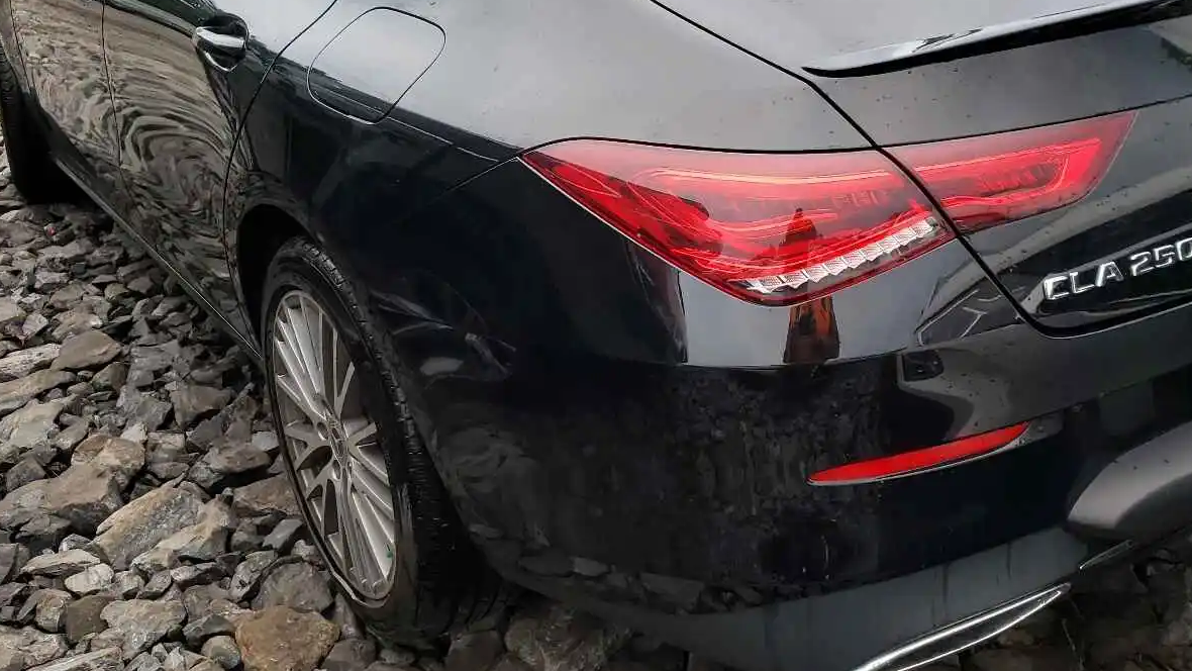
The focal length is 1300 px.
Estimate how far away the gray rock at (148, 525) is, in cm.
266.0
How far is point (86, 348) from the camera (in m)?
3.396
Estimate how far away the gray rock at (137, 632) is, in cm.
236.3
